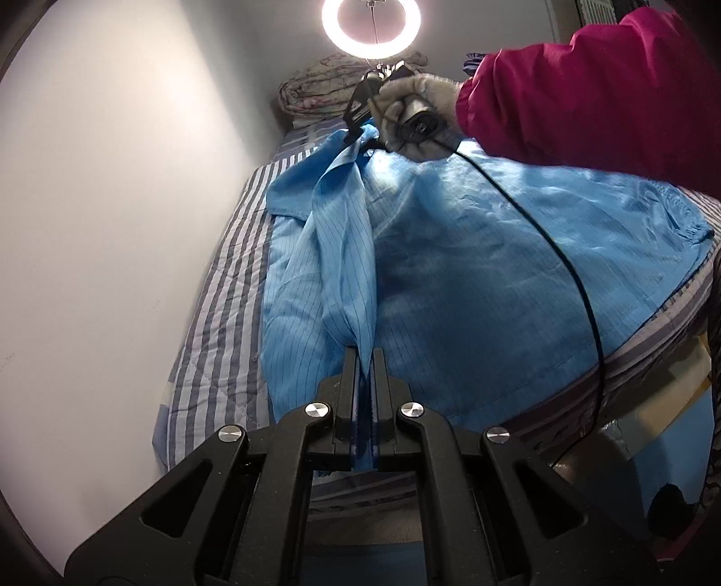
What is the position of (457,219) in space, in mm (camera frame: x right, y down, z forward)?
(94, -65, 260)

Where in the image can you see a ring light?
(371, 20)

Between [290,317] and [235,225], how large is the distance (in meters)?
0.35

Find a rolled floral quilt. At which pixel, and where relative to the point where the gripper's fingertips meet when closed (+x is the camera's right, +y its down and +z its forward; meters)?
[315, 90], offset (-0.213, -0.930, 0.927)

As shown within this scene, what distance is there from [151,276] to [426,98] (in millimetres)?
380

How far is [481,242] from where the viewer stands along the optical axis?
232mm

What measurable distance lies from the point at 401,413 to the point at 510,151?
202 millimetres

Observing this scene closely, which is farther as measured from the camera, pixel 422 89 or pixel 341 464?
pixel 422 89

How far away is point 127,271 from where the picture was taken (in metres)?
0.24

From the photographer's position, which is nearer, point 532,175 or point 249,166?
point 532,175

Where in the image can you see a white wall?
[113, 203]

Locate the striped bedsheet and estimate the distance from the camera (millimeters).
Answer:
(216, 315), 290 millimeters

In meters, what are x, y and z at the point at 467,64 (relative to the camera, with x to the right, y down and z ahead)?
(0.287, -0.597, 0.544)

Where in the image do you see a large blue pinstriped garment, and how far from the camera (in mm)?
[450,252], 235 mm

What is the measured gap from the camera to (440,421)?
71mm

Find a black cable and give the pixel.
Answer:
(564, 261)

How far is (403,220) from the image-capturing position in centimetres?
26.9

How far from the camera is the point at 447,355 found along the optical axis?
171 millimetres

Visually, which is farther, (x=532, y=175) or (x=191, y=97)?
(x=191, y=97)

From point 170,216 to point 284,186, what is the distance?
187mm

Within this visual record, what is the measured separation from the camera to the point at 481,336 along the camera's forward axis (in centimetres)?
17.4

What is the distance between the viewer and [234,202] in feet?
1.87

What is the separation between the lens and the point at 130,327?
0.23m
